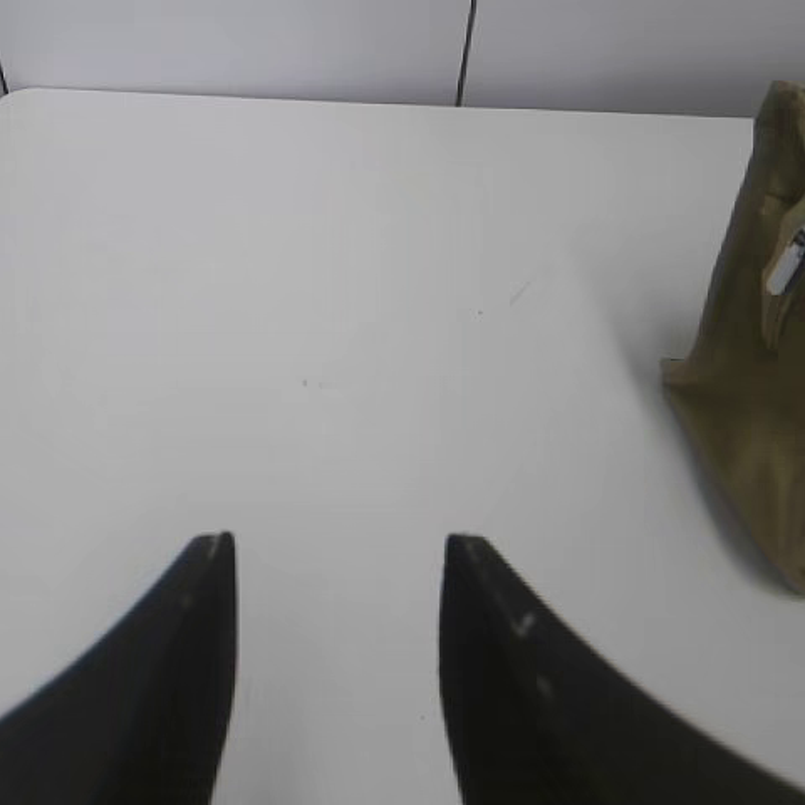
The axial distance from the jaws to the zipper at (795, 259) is 23 cm.
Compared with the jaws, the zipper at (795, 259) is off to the right.
